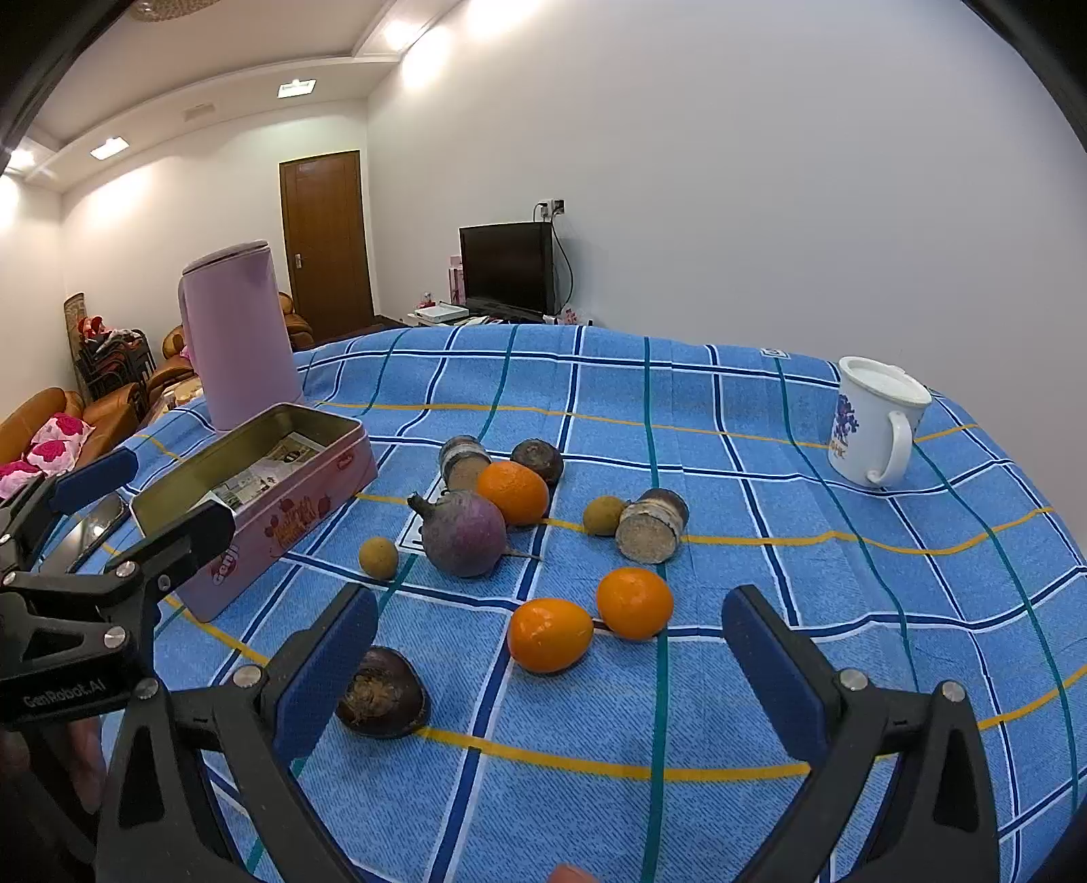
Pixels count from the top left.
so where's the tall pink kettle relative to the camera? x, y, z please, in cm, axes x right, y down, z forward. (-35.6, -19.5, 33.2)
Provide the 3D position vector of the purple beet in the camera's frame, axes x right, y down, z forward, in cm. (-4.6, 3.1, 21.7)
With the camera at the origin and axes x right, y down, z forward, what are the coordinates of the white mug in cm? (27.3, -5.3, 25.8)
